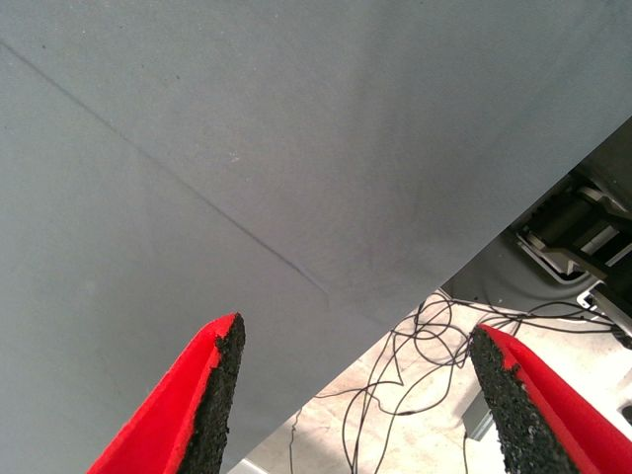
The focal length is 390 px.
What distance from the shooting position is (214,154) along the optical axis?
27.9 cm

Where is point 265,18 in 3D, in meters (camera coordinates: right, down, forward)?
(-0.037, -0.143, 0.245)

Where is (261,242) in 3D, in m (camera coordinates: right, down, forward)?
(-0.048, 0.001, 0.304)

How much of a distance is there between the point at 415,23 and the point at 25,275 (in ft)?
1.21

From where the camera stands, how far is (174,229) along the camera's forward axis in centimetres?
30.3

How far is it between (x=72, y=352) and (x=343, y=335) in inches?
10.04

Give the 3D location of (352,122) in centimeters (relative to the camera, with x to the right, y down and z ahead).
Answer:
(2.0, -8.2, 26.6)

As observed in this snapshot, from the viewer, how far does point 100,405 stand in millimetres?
381

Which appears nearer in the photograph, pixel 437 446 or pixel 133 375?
pixel 133 375

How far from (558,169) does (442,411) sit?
1487 mm

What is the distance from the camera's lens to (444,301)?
1305 mm

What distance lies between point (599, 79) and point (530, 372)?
0.837 ft

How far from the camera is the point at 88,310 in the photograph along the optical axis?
33.7 cm

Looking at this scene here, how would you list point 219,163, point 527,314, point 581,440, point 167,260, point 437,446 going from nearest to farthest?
1. point 581,440
2. point 219,163
3. point 167,260
4. point 527,314
5. point 437,446

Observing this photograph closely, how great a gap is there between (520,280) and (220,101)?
34.31 inches

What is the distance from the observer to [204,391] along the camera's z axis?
0.231 feet

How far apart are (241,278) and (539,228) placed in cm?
74.9

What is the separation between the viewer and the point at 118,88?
0.27m

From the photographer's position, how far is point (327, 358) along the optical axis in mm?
342

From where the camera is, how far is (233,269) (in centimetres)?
31.4

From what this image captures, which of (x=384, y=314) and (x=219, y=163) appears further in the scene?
(x=384, y=314)

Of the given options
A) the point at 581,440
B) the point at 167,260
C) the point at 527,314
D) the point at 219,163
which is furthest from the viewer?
the point at 527,314

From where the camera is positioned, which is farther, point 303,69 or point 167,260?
point 167,260
